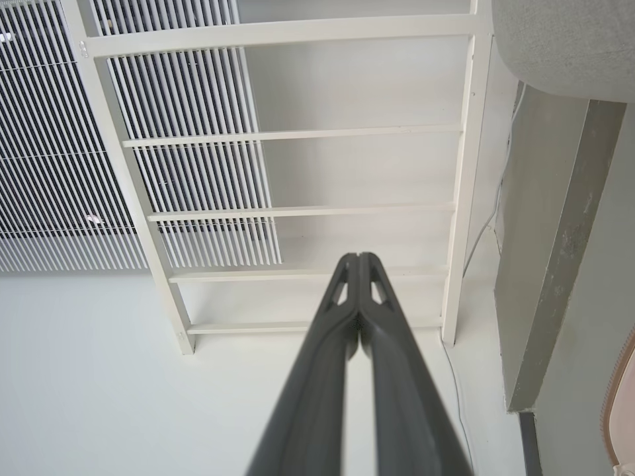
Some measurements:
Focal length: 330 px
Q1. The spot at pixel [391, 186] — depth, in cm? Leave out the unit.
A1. 104.3

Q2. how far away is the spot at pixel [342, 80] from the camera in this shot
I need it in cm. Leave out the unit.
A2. 92.1

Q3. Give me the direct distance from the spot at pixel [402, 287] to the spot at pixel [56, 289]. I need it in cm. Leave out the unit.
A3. 126.9

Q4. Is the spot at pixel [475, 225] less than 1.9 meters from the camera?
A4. yes

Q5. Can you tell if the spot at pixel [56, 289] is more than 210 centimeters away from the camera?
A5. no

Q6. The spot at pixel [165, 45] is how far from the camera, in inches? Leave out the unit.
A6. 28.5

